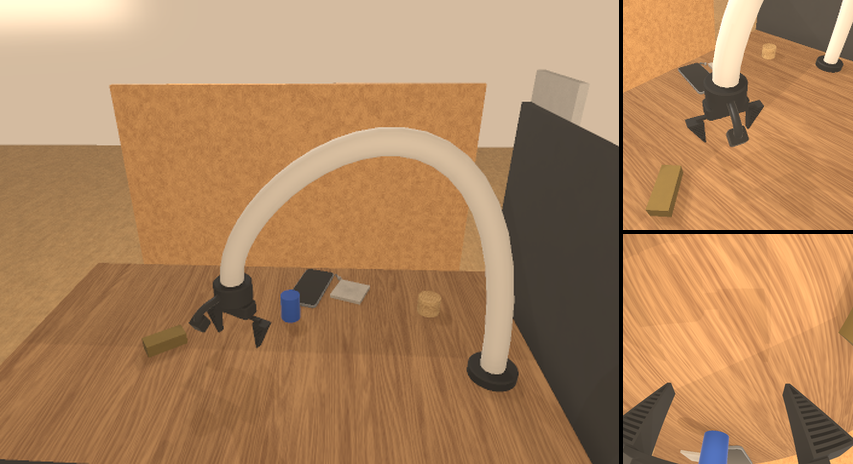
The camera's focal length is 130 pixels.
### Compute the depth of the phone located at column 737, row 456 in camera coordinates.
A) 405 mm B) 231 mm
B

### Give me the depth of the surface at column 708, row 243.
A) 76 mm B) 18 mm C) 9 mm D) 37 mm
A

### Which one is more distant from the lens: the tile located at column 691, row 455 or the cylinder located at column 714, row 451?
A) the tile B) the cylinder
A

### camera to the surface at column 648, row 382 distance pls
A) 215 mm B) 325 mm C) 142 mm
C

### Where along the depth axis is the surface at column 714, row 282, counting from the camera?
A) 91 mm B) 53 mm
A

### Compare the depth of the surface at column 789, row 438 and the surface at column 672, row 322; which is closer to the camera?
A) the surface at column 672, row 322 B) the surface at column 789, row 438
A

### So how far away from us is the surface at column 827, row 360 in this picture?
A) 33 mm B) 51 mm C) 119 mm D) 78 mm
C

